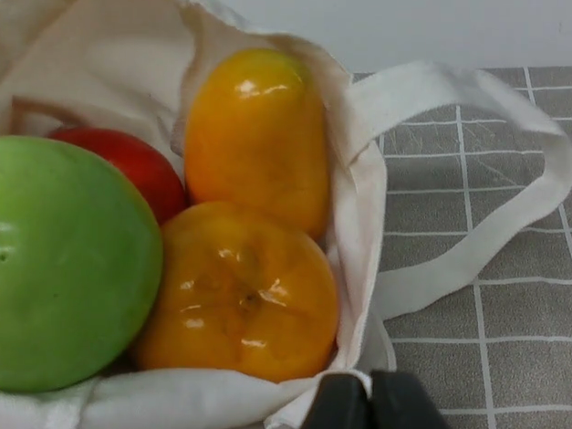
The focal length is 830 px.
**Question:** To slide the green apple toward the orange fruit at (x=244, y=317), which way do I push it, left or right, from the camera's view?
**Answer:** right

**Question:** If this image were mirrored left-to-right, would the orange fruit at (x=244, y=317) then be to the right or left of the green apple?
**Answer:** left

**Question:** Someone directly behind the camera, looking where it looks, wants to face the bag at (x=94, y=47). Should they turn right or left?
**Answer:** left

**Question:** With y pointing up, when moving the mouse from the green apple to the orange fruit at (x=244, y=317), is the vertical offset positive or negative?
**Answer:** negative

